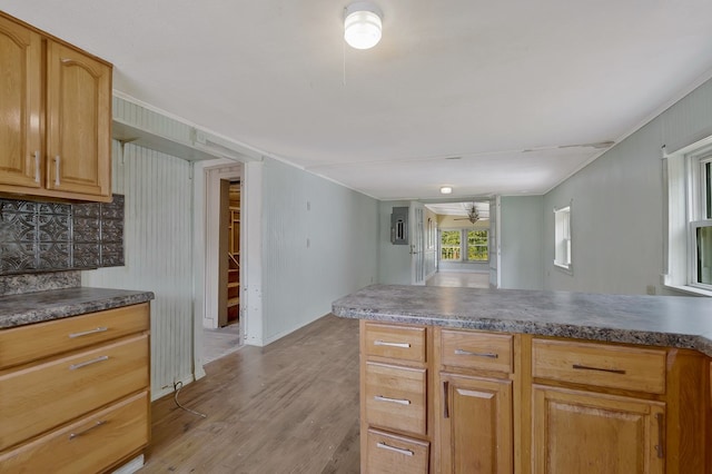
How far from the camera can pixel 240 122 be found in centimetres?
274

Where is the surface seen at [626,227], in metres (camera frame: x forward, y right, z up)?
(2.92, 2.48, 0.09)

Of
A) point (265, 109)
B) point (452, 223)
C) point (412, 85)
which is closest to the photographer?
point (412, 85)

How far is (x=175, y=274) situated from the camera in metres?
2.75

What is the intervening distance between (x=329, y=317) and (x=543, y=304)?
12.9 feet

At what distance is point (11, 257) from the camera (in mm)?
1751

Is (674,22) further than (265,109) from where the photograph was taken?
No

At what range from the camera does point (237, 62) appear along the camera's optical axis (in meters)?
1.79

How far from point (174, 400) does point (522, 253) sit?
6815 mm

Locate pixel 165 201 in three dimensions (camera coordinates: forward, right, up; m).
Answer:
(2.65, -1.59, 0.29)

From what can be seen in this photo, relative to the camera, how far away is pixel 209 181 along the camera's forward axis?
4633 millimetres

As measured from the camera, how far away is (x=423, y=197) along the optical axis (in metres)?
7.46

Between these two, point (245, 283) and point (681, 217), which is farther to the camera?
point (245, 283)

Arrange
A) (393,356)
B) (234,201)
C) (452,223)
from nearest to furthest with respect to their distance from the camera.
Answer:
(393,356) < (234,201) < (452,223)

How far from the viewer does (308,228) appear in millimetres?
4727

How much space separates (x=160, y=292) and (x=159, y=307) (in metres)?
0.13

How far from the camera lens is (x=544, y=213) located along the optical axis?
22.2 feet

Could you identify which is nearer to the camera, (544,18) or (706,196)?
(544,18)

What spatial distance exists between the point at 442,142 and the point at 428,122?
2.11 ft

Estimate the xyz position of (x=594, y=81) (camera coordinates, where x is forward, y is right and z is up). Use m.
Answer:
(2.01, 1.50, 0.98)

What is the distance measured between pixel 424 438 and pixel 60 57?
2.52 metres

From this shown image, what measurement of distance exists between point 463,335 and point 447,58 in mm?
1448

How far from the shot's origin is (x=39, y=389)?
1.33 meters
